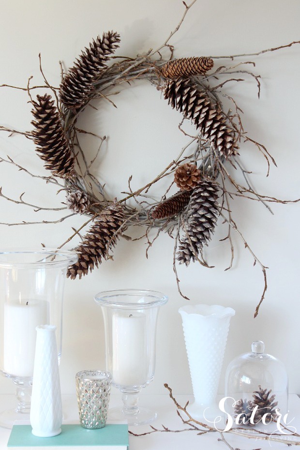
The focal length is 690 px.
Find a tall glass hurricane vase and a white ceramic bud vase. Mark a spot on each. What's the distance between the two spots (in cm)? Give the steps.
Tall glass hurricane vase: pixel (130, 346), depth ≈ 139.7 cm
White ceramic bud vase: pixel (205, 354), depth ≈ 146.2 cm
Difference in the image plane ≈ 15.8 cm
Depth difference = 146.2 − 139.7 = 6.5 cm
Straight-line distance = √(difference in the image plane² + depth difference²) = √(15.8² + 6.5²) = 17.1 cm
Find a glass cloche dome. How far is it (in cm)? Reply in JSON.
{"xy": [256, 388], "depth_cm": 142.3}
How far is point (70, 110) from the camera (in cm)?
151.4
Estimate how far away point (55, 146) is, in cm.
144.6
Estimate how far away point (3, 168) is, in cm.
154.9
